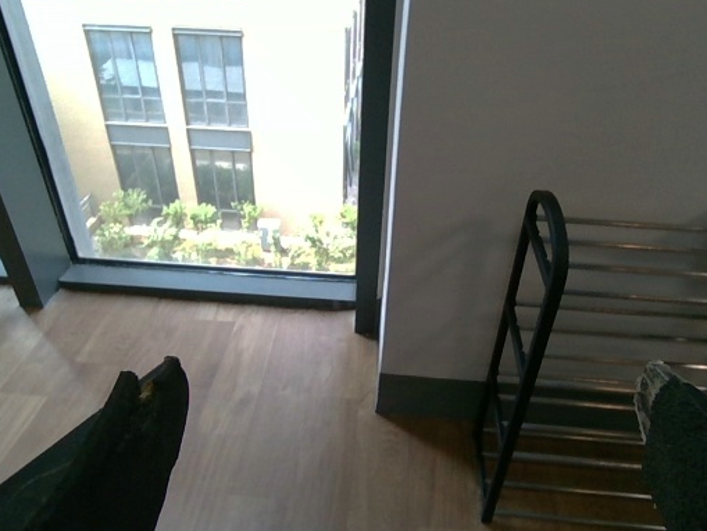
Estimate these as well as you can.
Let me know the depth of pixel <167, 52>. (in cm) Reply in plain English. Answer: From the viewpoint of this photo, pixel <167, 52> is 103.6 cm away.
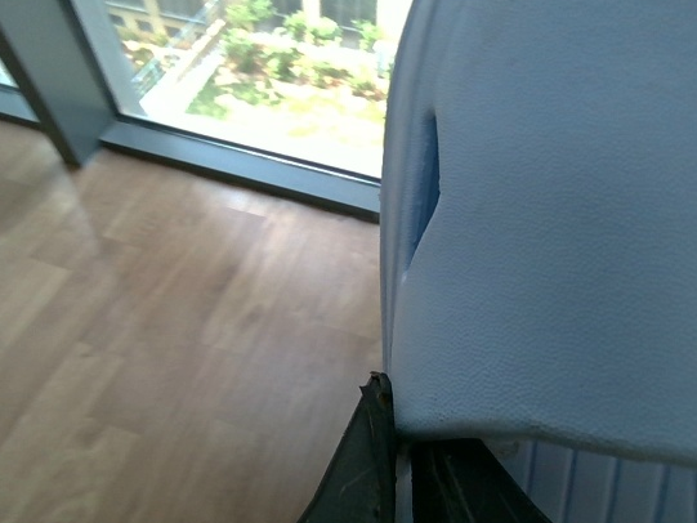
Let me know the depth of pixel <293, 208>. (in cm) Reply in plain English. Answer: From the viewpoint of this photo, pixel <293, 208> is 114.4 cm away.
